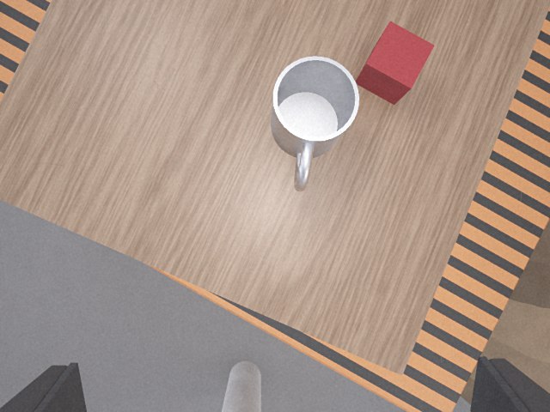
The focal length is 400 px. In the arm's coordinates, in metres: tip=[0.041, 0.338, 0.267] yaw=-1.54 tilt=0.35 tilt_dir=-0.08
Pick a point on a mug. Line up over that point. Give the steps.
Mug: at (312, 111)
Spot straight below the gripper: (265, 275)
Gap right in the picture ≈ 0.047 m
Gap up in the picture ≈ 0.156 m
Picture right, in the arm's axes = (cos(yaw), sin(yaw)) = (cos(-1.54), sin(-1.54)) = (0.031, -1.000)
Picture up, in the arm's axes = (-sin(yaw), cos(yaw)) = (1.000, 0.031)
Move = gap right * picture right + gap up * picture up = 0.047 * (0.031, -1.000) + 0.156 * (1.000, 0.031) = (0.157, -0.042) m
Goal = tip + move = (0.041, 0.338) + (0.157, -0.042) = (0.198, 0.296) m
Distance to move = sqrt(0.157^2 + (-0.042)^2) = 0.163 m
Lined up already (within 0.02 m)? 0.163 >= 0.02, so no
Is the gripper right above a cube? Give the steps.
Cube: at (394, 63)
Spot straight below the gripper: (265, 275)
Gap right in the picture ≈ 0.115 m
Gap up in the picture ≈ 0.184 m
Picture right, in the arm's axes = (cos(yaw), sin(yaw)) = (cos(-1.54), sin(-1.54)) = (0.031, -1.000)
Picture up, in the arm's axes = (-sin(yaw), cos(yaw)) = (1.000, 0.031)
Move = gap right * picture right + gap up * picture up = 0.115 * (0.031, -1.000) + 0.184 * (1.000, 0.031) = (0.188, -0.109) m
Goal = tip + move = (0.041, 0.338) + (0.188, -0.109) = (0.229, 0.229) m
Distance to move = sqrt(0.188^2 + (-0.109)^2) = 0.217 m
Lined up (within 0.02 m)? 0.217 >= 0.02, so no
